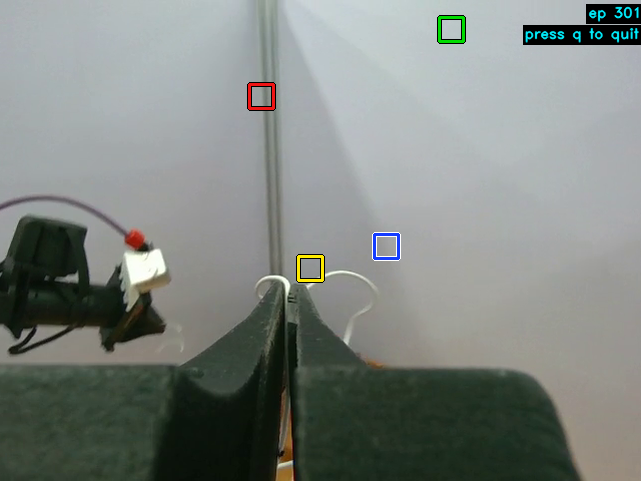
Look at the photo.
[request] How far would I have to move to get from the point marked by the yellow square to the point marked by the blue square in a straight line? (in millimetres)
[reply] 250 mm
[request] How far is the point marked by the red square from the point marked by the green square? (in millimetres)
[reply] 486 mm
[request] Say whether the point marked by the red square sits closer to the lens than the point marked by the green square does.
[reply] no
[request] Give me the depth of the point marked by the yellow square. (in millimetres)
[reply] 1079 mm
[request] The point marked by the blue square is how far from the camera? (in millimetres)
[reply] 894 mm
